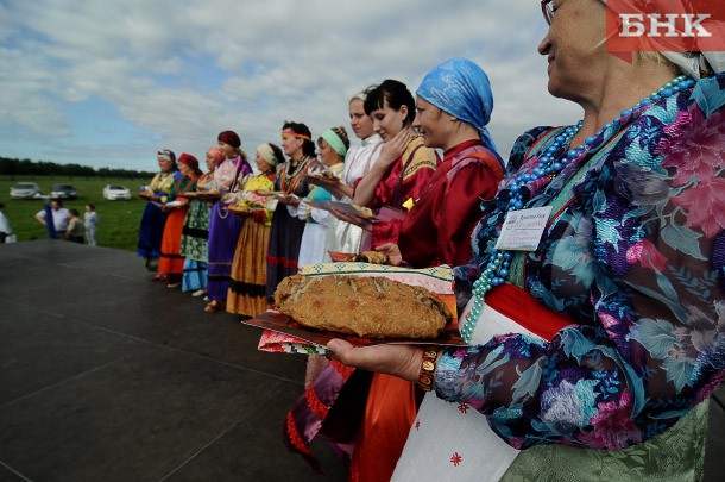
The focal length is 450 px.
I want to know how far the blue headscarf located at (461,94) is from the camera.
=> 135.0cm
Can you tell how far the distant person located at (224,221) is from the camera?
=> 373.9cm
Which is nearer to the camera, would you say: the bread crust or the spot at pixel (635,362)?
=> the spot at pixel (635,362)
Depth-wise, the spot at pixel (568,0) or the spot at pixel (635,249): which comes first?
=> the spot at pixel (635,249)
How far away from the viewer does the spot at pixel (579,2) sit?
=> 70.9cm
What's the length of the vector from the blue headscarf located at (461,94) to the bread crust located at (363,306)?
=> 84.2cm
